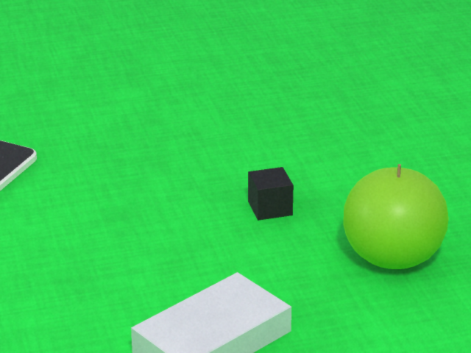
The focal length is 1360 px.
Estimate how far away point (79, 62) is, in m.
1.327
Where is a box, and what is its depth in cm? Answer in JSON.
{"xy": [216, 321], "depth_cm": 93.3}
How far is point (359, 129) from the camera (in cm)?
121.3
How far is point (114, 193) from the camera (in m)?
1.119
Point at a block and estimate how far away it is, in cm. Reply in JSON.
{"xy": [270, 193], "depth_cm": 107.4}
